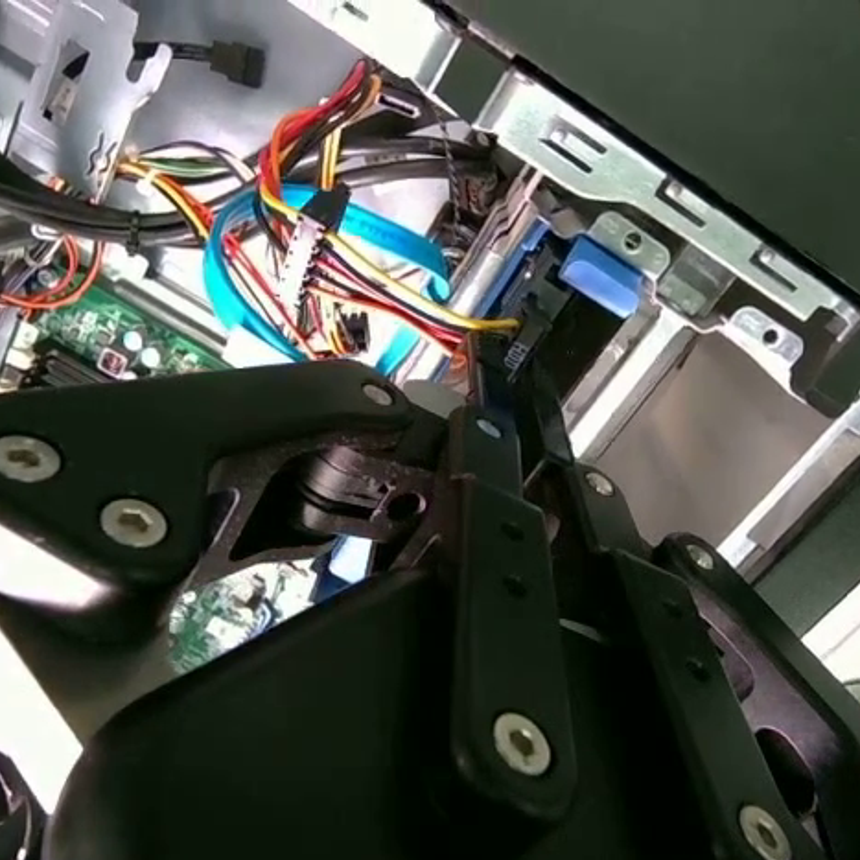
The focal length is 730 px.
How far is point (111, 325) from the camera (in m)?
0.307
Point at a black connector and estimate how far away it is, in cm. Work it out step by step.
Location: (238, 63)
Edge pixels: (211, 56), (264, 70)
Apparent size = sqrt((264 - 211)^2 + (70 - 56)^2) = 55 px
True size ≈ 2.0 cm
Distance = focal length * true size / apparent size = 730 * 2.0 / 55 = 26.5 cm
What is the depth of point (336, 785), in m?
0.062
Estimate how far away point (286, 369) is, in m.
0.106
